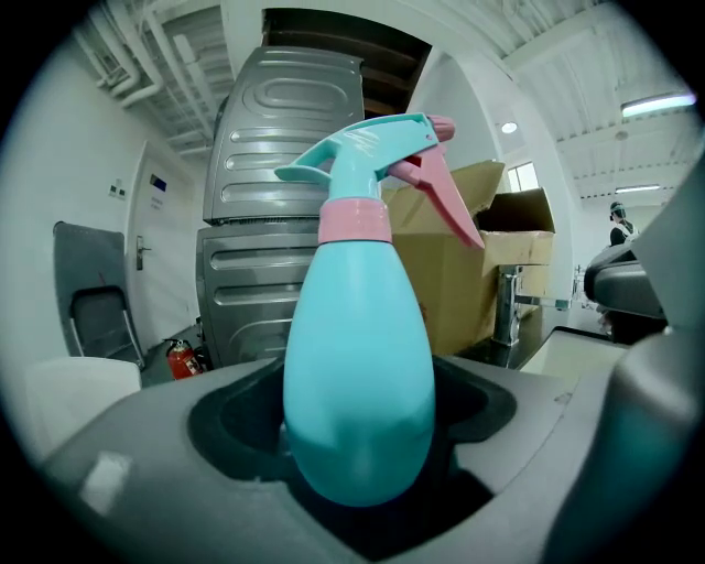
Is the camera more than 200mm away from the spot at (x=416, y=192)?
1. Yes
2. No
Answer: 1
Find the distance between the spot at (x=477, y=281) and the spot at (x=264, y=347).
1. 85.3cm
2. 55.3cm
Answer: 2
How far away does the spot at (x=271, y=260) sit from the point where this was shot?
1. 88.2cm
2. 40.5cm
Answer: 2
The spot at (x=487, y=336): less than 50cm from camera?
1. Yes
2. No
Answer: 1
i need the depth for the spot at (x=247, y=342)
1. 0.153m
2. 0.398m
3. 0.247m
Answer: 2
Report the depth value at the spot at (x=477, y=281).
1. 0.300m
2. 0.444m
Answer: 1
